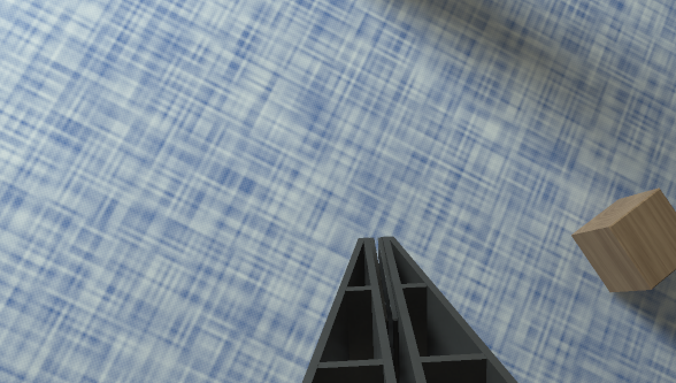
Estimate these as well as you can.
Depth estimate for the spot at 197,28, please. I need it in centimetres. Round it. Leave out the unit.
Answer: 37
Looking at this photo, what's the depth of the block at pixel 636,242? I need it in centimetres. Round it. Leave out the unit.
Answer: 35
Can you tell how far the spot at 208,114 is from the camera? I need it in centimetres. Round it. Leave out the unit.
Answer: 36
